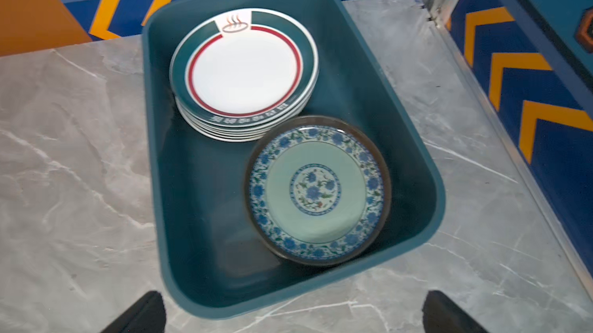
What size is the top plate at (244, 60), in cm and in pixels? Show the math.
Actual span ≈ 18.2 cm
Edges: (171, 83), (317, 51)
Apparent span = sqrt((317 - 171)^2 + (83 - 51)^2) = 149 px
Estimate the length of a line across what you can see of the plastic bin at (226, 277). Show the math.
Actual span ≈ 24.9 cm
Edges: (151, 175), (397, 98)
Apparent span = sqrt((397 - 151)^2 + (175 - 98)^2) = 258 px
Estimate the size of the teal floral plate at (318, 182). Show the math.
Actual span ≈ 15.1 cm
Edges: (317, 116), (317, 265)
Apparent span = 265 - 116 = 149 px
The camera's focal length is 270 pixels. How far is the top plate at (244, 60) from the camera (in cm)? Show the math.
Distance from the camera = focal length * actual span / apparent span = 270 * 18.2 / 149 = 33.0 cm
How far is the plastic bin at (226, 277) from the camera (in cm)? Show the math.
Distance from the camera = focal length * actual span / apparent span = 270 * 24.9 / 258 = 26.1 cm
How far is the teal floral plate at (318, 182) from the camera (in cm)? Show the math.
Distance from the camera = focal length * actual span / apparent span = 270 * 15.1 / 149 = 27.4 cm
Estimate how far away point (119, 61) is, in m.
0.403
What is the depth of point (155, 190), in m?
0.238
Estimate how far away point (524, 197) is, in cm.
30.1
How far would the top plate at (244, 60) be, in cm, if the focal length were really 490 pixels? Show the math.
Distance from the camera = focal length * actual span / apparent span = 490 * 18.2 / 149 = 59.9 cm
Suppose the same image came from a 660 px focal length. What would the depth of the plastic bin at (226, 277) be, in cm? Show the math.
Distance from the camera = focal length * actual span / apparent span = 660 * 24.9 / 258 = 63.7 cm
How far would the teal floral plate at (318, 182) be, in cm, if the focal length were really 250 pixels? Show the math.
Distance from the camera = focal length * actual span / apparent span = 250 * 15.1 / 149 = 25.3 cm
